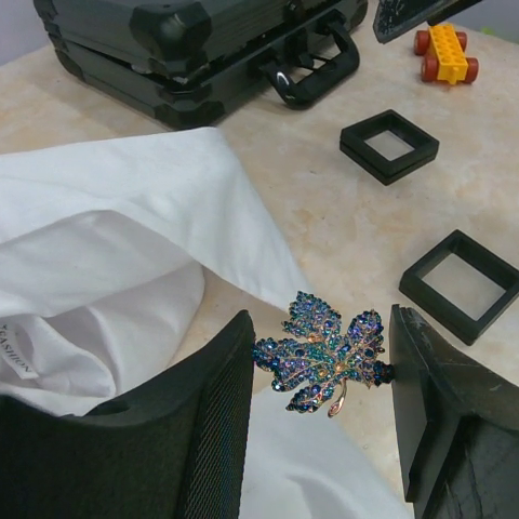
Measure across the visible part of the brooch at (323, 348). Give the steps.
Physical size: about 3.7 cm
Opposite edges: (272, 379), (379, 316)
Size in pixels = sqrt((379 - 272)^2 + (379 - 316)^2) = 124 px
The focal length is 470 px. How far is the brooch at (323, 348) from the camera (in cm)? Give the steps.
Depth = focal length * physical size / size in pixels = 470 * 3.7 / 124 = 14.0 cm
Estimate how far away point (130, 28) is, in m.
0.401
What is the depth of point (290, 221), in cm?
40.1
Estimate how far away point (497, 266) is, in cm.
36.1
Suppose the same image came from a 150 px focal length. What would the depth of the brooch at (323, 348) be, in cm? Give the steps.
Depth = focal length * physical size / size in pixels = 150 * 3.7 / 124 = 4.5 cm
